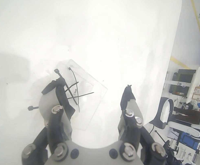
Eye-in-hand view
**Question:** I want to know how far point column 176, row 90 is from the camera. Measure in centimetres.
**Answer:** The depth is 243.3 centimetres.

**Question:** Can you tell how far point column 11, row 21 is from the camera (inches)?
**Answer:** Maybe 4.5 inches.

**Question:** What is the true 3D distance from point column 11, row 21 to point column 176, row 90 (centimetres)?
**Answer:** That's roughly 313.2 centimetres.

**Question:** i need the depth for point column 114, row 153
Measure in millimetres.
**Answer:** About 57 millimetres.

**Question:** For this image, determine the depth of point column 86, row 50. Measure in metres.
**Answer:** That's 0.188 metres.

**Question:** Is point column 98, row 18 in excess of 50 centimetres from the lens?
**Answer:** No.

